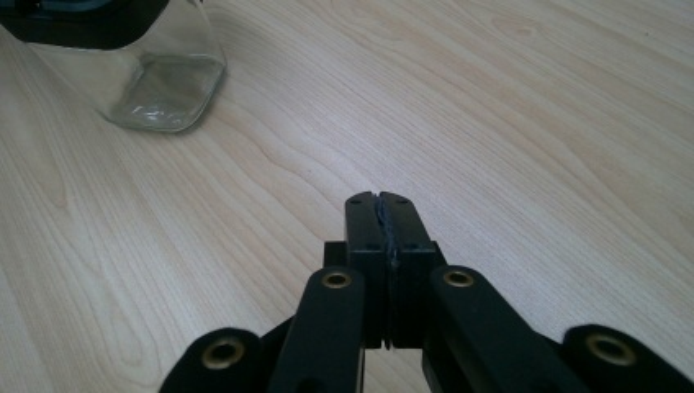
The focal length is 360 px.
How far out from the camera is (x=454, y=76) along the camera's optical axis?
0.230 m

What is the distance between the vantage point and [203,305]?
17.2cm

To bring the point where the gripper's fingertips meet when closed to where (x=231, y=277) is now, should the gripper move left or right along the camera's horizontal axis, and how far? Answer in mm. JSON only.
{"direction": "left", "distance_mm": 66}

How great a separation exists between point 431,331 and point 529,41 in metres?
0.240

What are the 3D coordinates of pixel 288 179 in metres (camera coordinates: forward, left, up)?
(0.202, 0.033, 0.010)

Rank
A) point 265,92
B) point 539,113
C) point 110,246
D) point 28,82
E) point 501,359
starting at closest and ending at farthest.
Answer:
point 501,359 → point 110,246 → point 539,113 → point 265,92 → point 28,82

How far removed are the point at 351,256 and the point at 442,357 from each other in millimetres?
27

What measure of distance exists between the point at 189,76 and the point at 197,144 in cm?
5.8

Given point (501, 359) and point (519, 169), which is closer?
point (501, 359)

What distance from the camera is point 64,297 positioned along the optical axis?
0.588 ft

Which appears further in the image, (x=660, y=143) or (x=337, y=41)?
(x=337, y=41)

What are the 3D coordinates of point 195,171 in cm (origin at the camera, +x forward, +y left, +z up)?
(21.0, 8.9, 1.5)

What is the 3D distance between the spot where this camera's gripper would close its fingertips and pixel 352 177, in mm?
89

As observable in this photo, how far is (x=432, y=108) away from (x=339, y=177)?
74 mm

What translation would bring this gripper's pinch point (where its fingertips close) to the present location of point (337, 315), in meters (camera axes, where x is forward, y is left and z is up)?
(-0.051, 0.010, -0.014)

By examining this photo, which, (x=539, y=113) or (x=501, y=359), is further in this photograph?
(x=539, y=113)

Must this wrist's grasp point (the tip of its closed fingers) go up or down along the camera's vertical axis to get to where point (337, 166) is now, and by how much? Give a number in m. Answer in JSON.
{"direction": "up", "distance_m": 0.024}

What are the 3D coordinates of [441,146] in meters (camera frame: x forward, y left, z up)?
(0.206, -0.055, 0.029)

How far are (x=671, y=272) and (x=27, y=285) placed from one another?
0.318m

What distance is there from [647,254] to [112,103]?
0.314m

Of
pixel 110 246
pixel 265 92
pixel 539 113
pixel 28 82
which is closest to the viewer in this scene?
pixel 110 246

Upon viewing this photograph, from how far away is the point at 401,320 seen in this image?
7.8cm

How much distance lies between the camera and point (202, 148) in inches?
8.55

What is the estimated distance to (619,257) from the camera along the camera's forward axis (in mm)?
169

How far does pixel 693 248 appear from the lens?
0.170 metres

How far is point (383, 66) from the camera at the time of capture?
239 millimetres

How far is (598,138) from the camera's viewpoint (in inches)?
7.92
